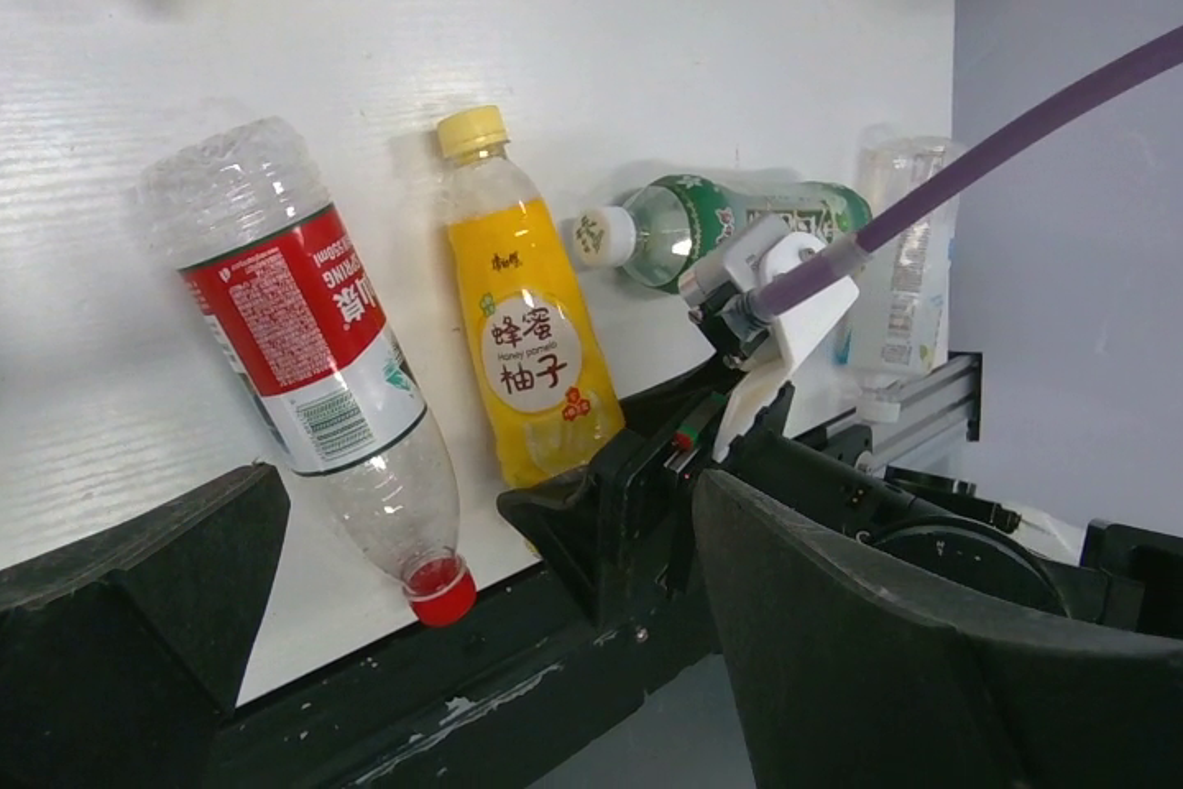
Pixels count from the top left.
closer: the bottle located at (250,237) or the yellow cap located at (472,130): the bottle
the bottle located at (250,237) grasp width: 5.7 centimeters
the bottle located at (250,237) max extent: 22.3 centimeters
